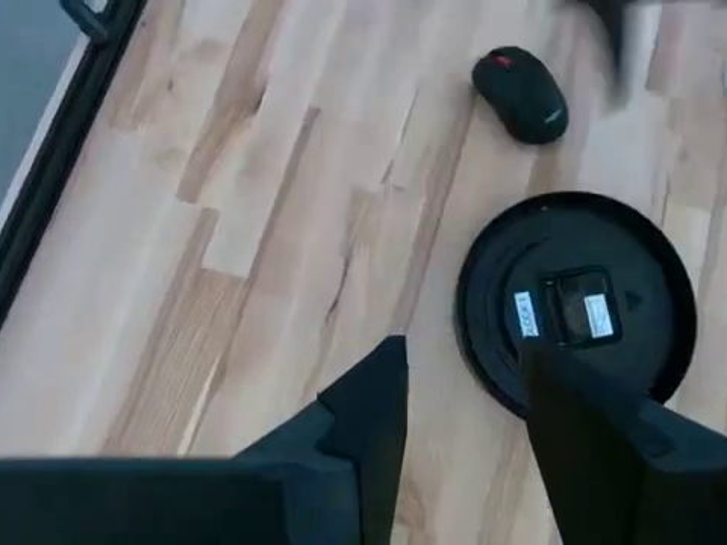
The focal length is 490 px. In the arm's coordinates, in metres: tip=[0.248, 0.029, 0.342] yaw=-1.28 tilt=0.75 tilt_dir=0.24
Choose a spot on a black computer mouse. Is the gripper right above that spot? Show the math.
Black computer mouse: at (521, 93)
Going straight down, the gripper lands at: (420, 452)
Gap right in the image ≈ 0.090 m
Gap up in the image ≈ 0.306 m
Image right, in the arm's axes = (cos(yaw), sin(yaw)) = (cos(-1.28), sin(-1.28)) = (0.287, -0.958)
Image up, in the arm's axes = (-sin(yaw), cos(yaw)) = (0.958, 0.287)
Move = gap right * image right + gap up * image up = 0.090 * (0.287, -0.958) + 0.306 * (0.958, 0.287) = (0.319, 0.002) m
Goal = tip + move = (0.248, 0.029) + (0.319, 0.002) = (0.567, 0.031) m
Distance to move = sqrt(0.319^2 + 0.002^2) = 0.319 m
Lined up (within 0.02 m)? 0.319 >= 0.02, so no
